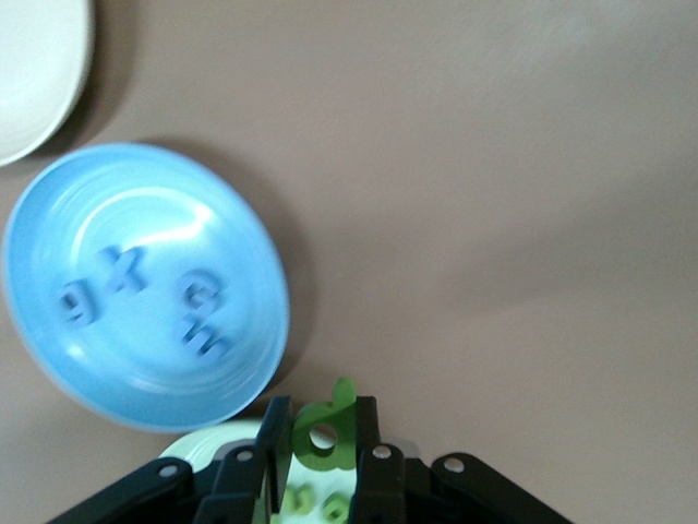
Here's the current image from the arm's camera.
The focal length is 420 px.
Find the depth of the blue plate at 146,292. 0.296 metres
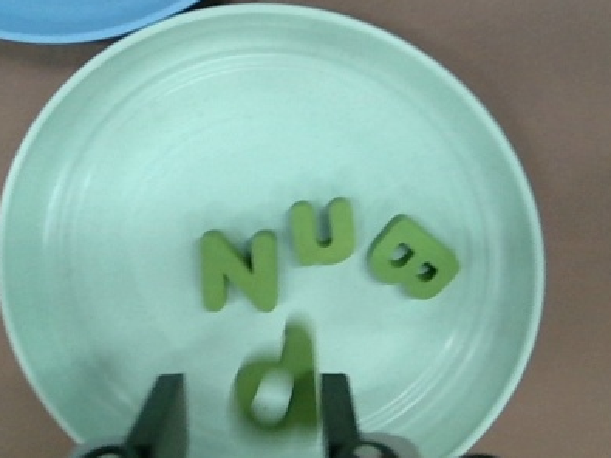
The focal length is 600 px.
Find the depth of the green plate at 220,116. 0.225 metres
